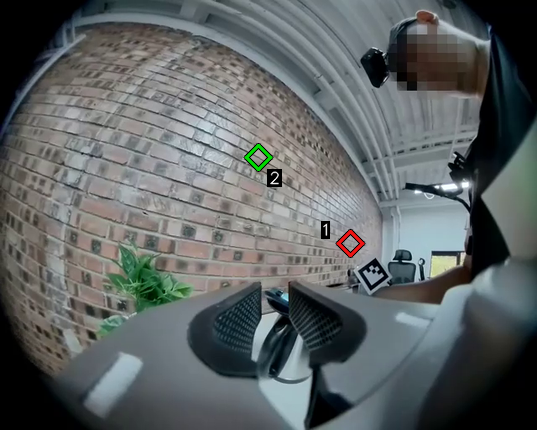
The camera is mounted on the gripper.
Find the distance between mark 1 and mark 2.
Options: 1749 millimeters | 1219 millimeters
1219 millimeters
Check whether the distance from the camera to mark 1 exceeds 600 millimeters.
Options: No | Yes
Yes
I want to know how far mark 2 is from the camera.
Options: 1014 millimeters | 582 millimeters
582 millimeters
